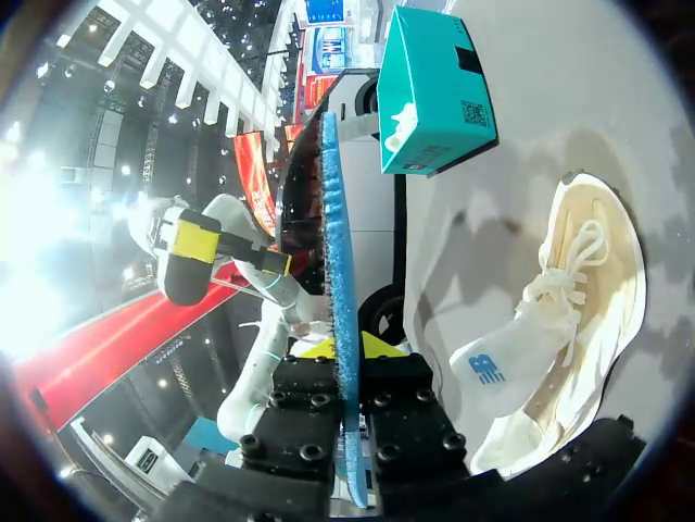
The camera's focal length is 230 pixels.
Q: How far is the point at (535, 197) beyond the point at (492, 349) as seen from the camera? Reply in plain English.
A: Depth difference is 10 cm.
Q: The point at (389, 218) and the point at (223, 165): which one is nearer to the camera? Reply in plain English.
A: The point at (389, 218), it seems.
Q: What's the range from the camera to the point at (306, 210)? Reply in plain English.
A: Maybe 267 cm.
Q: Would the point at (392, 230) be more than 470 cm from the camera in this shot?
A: No.
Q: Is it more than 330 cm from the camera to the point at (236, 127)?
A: Yes.
